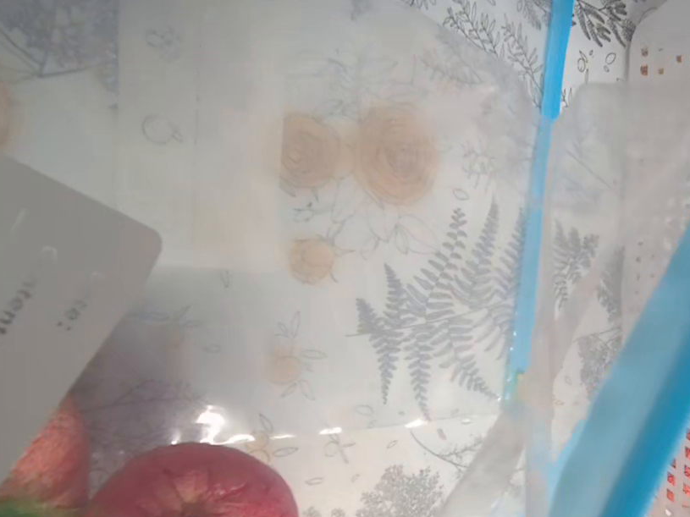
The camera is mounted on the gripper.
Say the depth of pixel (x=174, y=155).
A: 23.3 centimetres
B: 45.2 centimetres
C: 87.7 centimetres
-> A
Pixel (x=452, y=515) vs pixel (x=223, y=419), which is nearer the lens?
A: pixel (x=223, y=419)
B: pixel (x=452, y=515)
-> A
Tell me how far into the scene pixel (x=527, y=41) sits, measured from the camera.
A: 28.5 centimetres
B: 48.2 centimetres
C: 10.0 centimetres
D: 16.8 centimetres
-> A
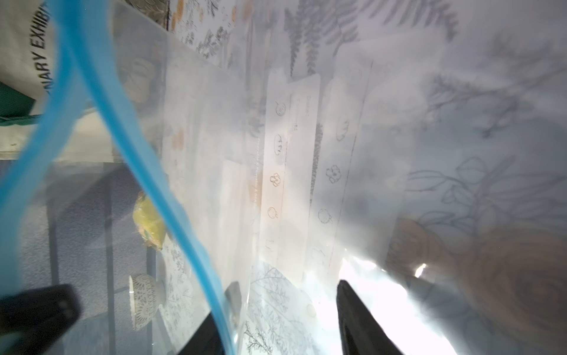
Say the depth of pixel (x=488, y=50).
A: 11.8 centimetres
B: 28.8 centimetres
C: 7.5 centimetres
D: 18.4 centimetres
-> C
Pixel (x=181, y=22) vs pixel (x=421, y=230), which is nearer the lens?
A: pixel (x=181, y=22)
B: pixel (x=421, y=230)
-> B
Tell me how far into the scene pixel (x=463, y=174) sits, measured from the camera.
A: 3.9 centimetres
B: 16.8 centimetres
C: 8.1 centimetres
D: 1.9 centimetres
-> C
